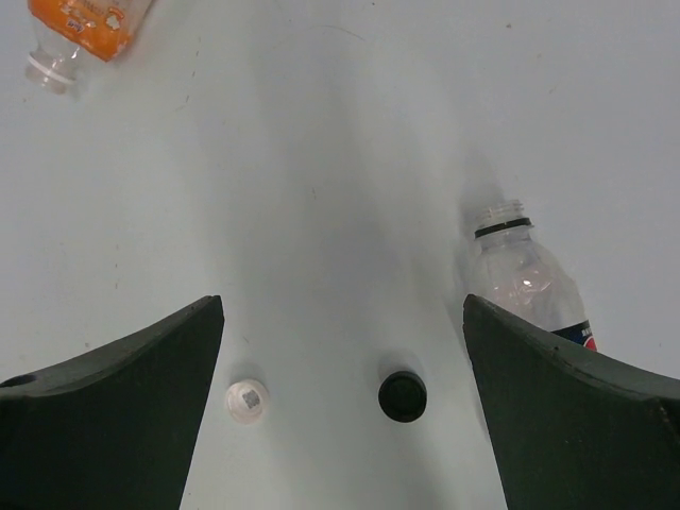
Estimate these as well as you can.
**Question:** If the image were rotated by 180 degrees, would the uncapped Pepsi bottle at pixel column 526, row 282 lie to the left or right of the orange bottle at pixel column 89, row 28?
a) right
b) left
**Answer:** b)

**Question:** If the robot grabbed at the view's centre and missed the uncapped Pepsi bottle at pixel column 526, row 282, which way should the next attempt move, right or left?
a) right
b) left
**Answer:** a)

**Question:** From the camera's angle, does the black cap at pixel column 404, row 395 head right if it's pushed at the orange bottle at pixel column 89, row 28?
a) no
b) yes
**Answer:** a)

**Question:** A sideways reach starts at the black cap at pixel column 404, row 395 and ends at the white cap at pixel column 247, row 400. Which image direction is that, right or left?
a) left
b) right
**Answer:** a)

